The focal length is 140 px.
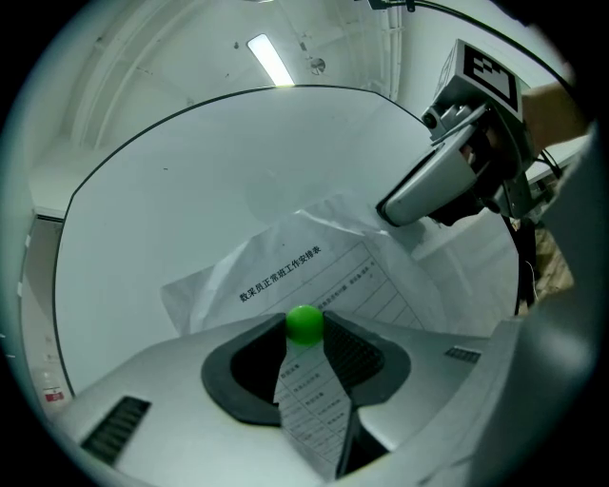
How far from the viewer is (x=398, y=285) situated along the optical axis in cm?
12.0

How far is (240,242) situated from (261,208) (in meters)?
0.04

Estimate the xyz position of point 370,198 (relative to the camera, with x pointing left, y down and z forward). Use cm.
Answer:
(-7.9, -5.3, 15.7)

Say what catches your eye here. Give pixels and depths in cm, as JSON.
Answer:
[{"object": "paper", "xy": [284, 277], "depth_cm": 11.4}]

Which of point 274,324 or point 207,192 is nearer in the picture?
point 274,324

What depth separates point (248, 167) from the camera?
6.13 inches

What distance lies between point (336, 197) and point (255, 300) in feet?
0.42

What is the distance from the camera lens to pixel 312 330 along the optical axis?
0.365 ft

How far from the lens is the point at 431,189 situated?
0.260 ft

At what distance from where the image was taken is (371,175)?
173mm

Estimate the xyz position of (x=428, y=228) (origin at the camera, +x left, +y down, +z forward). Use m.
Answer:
(-0.163, -0.018, 0.153)

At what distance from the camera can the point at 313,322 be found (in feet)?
0.37

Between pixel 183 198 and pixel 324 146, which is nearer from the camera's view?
pixel 183 198

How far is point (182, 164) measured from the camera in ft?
0.50

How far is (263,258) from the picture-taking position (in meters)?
0.12

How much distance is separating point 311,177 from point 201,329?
0.18m

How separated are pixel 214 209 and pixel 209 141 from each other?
0.14 metres

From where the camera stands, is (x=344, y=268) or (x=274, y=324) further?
(x=344, y=268)
